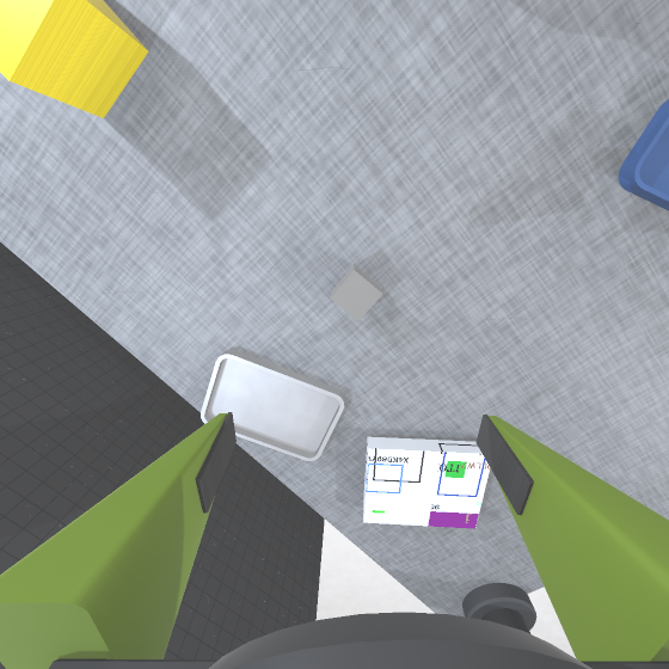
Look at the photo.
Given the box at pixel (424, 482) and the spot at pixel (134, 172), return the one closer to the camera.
The spot at pixel (134, 172)
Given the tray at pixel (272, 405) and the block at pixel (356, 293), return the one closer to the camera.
The block
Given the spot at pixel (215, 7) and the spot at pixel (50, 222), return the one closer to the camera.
The spot at pixel (215, 7)
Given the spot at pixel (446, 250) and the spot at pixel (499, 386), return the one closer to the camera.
The spot at pixel (446, 250)
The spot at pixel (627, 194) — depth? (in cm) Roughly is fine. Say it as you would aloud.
Twenty-five centimetres
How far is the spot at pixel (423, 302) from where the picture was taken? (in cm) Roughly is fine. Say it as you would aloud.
Twenty-nine centimetres
